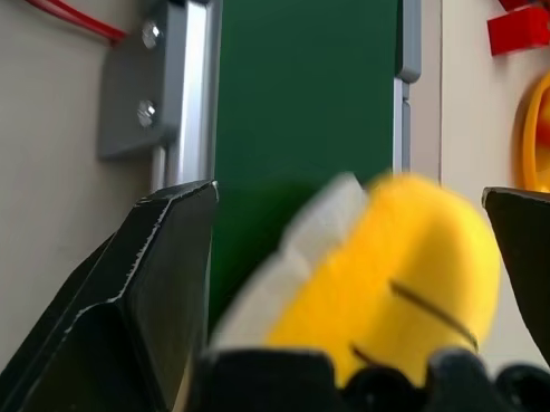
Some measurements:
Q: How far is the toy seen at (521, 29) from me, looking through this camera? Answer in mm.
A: 342
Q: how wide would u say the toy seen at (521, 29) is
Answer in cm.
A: 2.9
